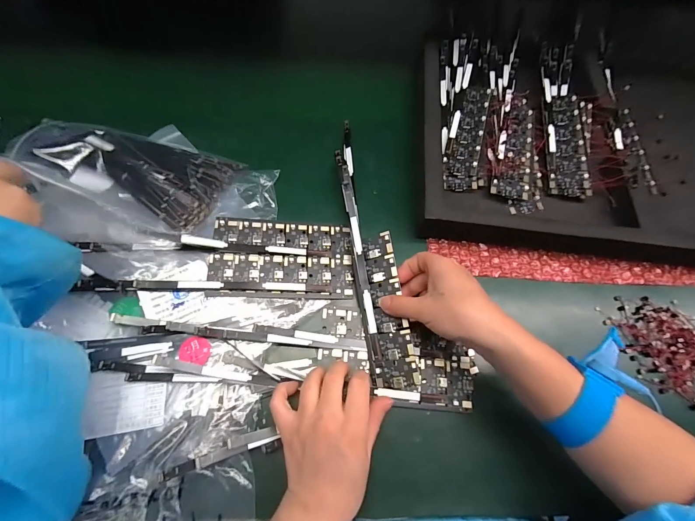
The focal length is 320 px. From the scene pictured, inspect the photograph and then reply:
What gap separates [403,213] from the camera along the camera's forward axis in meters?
0.333

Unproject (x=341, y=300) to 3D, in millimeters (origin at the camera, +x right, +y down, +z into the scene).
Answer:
(-5, 38, 297)

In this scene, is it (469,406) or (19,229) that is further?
(469,406)

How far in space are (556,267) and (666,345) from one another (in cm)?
11.3

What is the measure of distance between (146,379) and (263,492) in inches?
4.92

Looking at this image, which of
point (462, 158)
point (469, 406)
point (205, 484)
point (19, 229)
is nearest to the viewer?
point (19, 229)

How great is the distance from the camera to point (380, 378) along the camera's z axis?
0.871 feet

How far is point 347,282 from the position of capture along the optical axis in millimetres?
304

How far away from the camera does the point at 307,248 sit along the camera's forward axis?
1.019 ft

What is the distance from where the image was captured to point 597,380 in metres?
0.196

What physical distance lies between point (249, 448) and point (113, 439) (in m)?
0.099

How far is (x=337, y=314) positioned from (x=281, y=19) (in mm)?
918

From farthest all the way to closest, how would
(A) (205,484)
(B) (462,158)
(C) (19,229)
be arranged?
(B) (462,158), (A) (205,484), (C) (19,229)

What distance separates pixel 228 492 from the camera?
0.774 ft

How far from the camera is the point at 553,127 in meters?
0.359

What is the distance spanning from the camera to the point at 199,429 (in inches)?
9.48

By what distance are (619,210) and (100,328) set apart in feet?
1.614

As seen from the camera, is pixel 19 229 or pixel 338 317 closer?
pixel 19 229

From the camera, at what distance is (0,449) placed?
15.6 cm

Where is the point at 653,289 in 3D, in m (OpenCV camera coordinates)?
(0.305, 0.029, 0.316)

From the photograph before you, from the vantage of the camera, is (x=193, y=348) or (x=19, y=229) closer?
(x=19, y=229)

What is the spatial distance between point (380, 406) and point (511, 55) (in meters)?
0.449

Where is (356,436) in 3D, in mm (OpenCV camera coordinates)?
(6, 119, 214)
